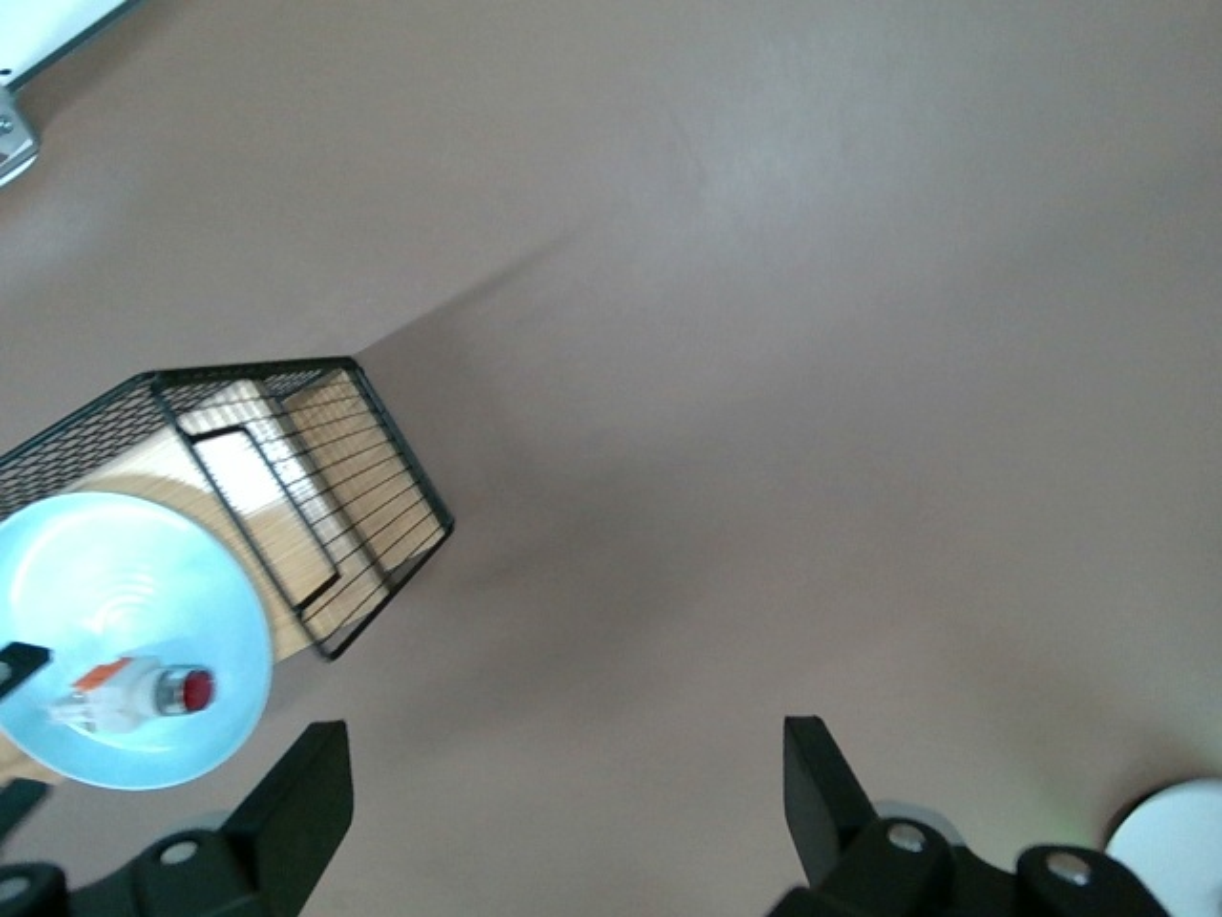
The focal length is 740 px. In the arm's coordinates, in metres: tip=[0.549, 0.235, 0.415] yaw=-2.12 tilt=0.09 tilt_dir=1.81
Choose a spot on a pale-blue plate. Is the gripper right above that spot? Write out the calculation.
Pale-blue plate: pixel (107, 574)
Where the gripper would land: (630, 442)
Error right in the image ≈ -0.305 m
Error up in the image ≈ -0.051 m
Image right, in the arm's axes = (cos(yaw), sin(yaw)) = (cos(-2.12), sin(-2.12)) = (-0.522, -0.853)
Image up, in the arm's axes = (-sin(yaw), cos(yaw)) = (0.853, -0.522)
Move = error right × image right + error up × image up = -0.305 × (-0.522, -0.853) + (-0.051) × (0.853, -0.522) = (0.116, 0.287) m
New position = tip + move = (0.549, 0.235) + (0.116, 0.287) = (0.665, 0.522) m
Length of the move = √(0.116² + 0.287²) = 0.310 m
Lined up (within 0.02 m)? 0.310 ≥ 0.02, so no
